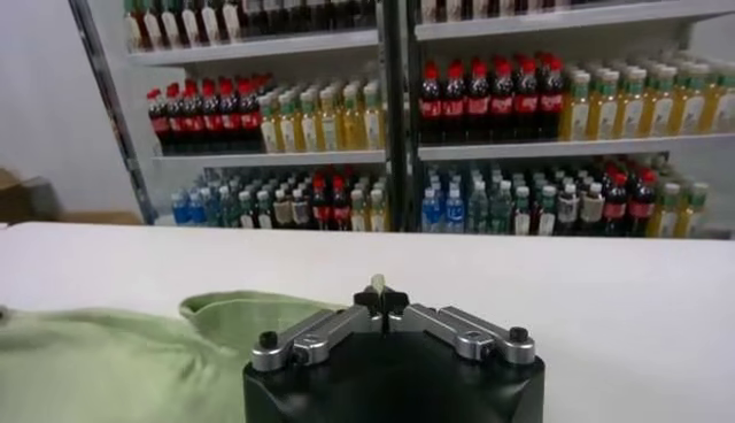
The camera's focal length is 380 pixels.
nearer the camera, the surface at (658, 176) or the surface at (71, 200): surface at (658, 176)
distance from camera to the surface at (666, 276) (mm): 421
sensor-to-surface at (531, 27) distance (mm): 1056
